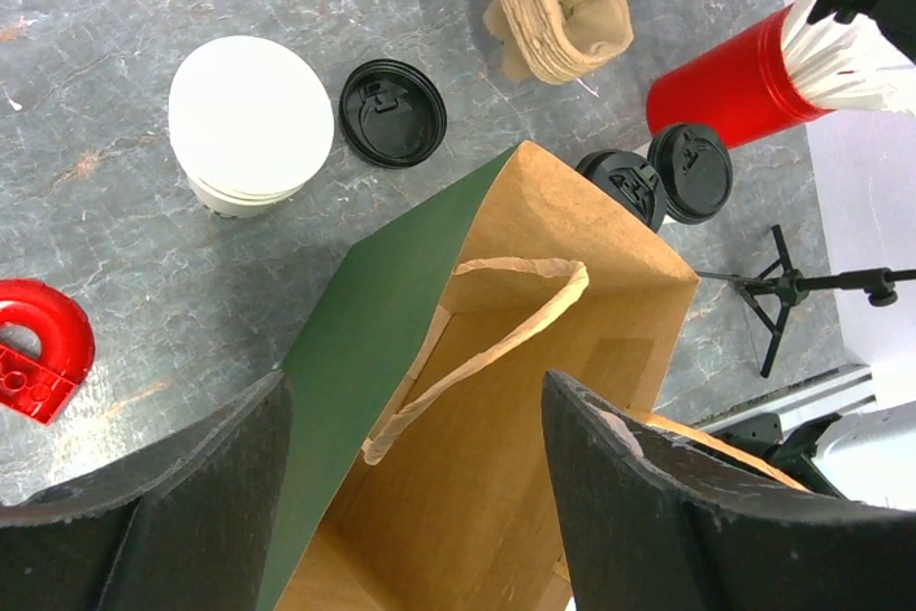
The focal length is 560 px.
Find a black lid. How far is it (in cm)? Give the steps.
Pixel: (391, 113)
Endpoints: (392, 60), (392, 167)
Apparent size = 167 − 60 = 107 px
Actual size ≈ 9.3 cm
Depth = focal length × actual size ÷ apparent size = 560 × 9.3 ÷ 107 = 48.7 cm
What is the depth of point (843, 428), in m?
0.493
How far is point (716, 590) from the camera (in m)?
0.062
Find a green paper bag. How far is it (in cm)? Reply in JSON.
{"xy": [442, 343], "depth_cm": 48.0}
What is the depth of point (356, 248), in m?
0.444
